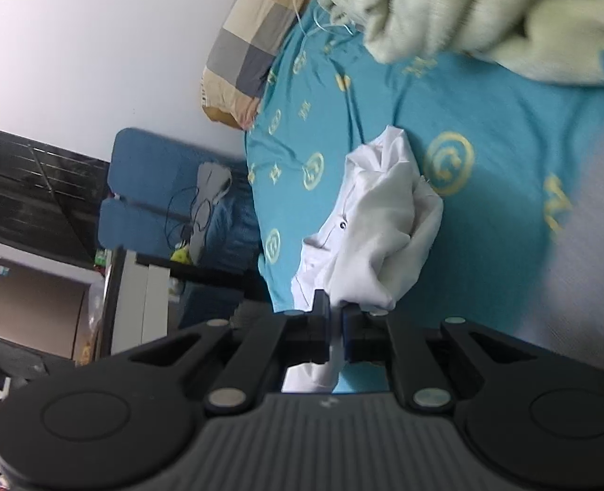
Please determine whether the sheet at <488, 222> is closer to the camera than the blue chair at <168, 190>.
yes

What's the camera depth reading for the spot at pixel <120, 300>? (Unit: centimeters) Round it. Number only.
93

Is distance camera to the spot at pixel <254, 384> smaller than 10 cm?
yes

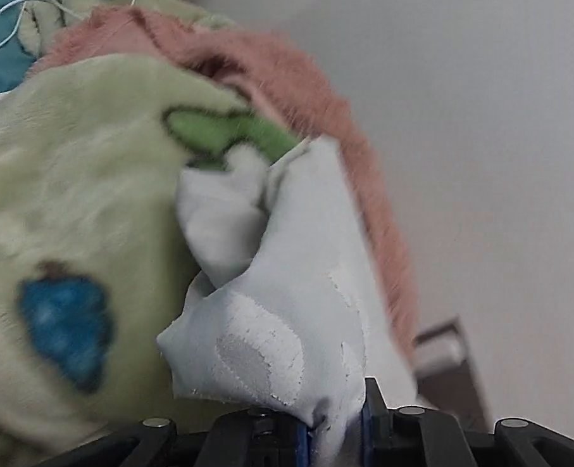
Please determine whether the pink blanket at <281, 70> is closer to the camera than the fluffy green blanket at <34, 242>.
no

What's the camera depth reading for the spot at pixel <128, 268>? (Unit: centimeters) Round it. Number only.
21

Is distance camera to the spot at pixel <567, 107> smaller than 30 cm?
no

